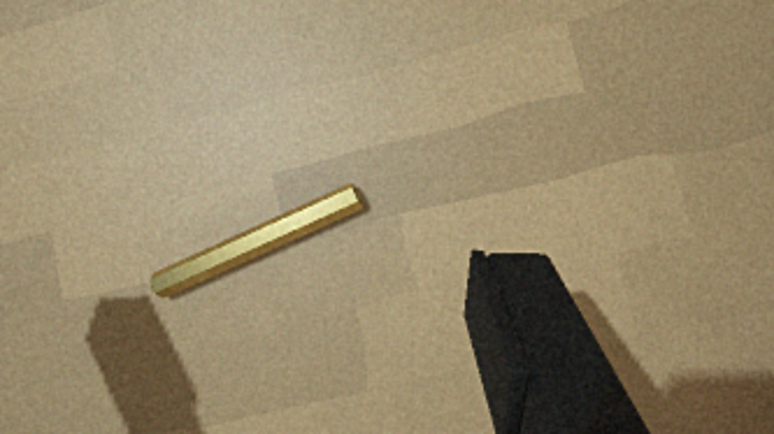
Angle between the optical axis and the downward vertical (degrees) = 7
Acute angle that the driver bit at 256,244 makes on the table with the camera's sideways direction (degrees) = 24
